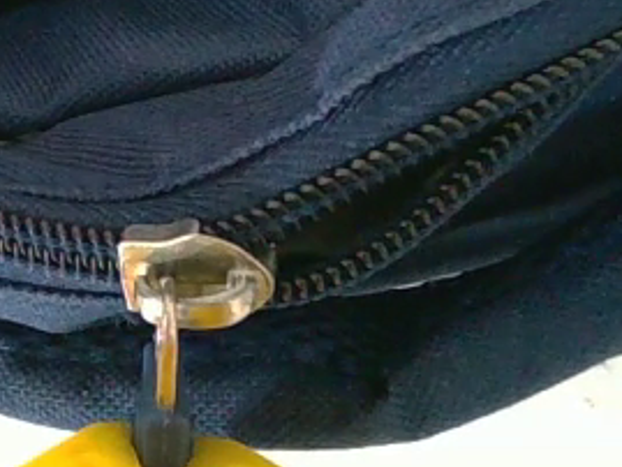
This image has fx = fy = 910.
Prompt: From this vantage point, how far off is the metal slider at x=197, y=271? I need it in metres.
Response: The camera is 0.089 metres from the metal slider at x=197, y=271.

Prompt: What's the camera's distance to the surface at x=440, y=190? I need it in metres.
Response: 0.100 metres.

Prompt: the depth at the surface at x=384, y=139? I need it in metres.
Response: It's 0.093 metres away.

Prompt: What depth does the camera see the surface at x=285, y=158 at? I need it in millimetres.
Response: The depth is 94 millimetres.

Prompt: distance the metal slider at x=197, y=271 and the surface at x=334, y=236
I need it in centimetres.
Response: Around 1.8 centimetres.

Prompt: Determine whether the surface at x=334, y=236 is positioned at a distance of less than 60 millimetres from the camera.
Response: nope

